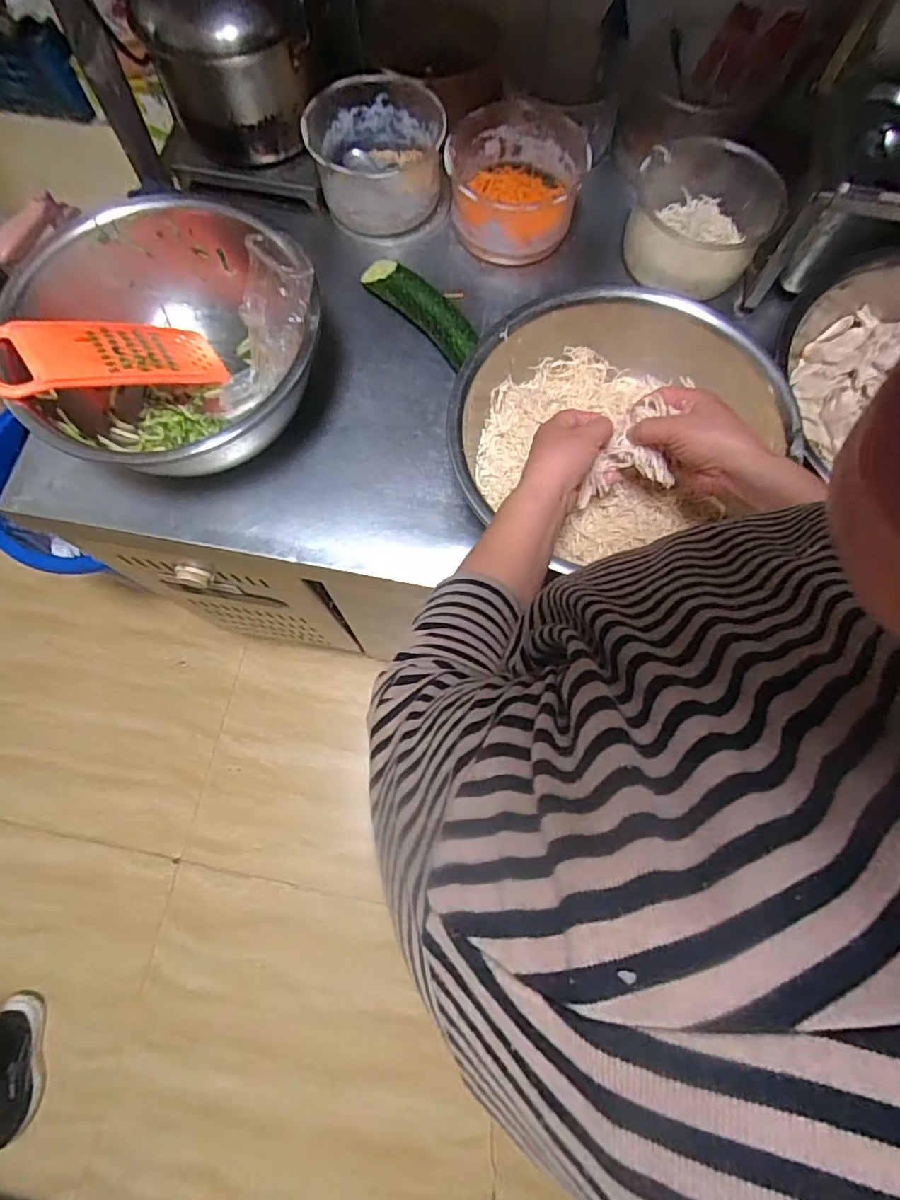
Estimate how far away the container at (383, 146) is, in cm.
72.6
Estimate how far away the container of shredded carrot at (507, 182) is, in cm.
72.6
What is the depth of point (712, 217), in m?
0.656
